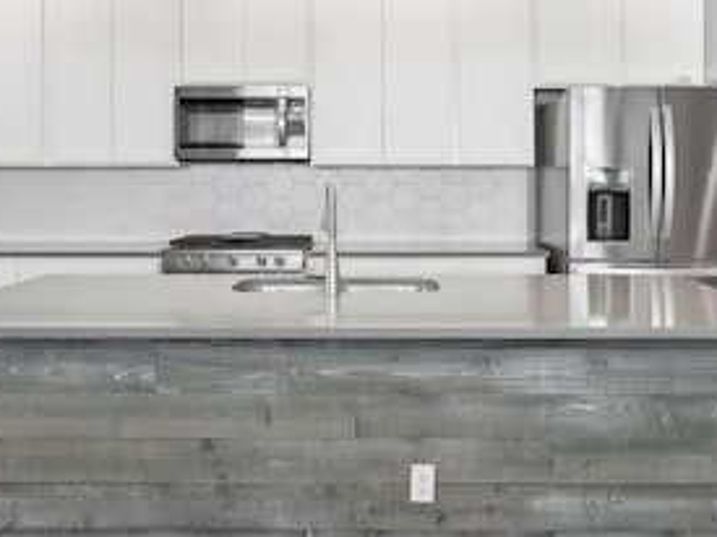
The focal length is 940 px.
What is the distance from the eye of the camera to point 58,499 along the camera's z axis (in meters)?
2.90

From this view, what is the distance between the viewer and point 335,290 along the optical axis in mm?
2978

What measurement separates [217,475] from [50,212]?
329 centimetres

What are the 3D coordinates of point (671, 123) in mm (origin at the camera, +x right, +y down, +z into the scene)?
(1633, -759, 4799)

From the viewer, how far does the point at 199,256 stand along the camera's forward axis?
4880 mm

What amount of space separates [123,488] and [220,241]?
2.45 m

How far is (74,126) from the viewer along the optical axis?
5.27m

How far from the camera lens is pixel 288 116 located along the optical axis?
5131mm

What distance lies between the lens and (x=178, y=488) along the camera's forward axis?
2884 millimetres

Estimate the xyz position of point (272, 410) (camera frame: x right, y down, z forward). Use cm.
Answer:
(-25, 41, 286)

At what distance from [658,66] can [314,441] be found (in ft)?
11.0

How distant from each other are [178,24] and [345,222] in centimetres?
150

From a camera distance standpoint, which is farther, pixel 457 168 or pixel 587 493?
pixel 457 168

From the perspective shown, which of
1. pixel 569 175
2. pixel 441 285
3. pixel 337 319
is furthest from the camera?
pixel 569 175

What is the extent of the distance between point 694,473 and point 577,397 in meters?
0.41

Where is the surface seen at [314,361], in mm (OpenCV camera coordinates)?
(-130, 268, 2837)

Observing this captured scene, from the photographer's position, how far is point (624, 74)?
16.9 feet

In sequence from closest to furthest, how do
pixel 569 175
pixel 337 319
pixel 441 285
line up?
pixel 337 319
pixel 441 285
pixel 569 175

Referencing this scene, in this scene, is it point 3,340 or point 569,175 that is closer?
point 3,340

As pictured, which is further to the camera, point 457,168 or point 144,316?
point 457,168

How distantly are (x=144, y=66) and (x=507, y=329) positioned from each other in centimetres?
341

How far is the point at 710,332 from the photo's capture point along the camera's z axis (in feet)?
8.03

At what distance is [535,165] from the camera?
5333mm
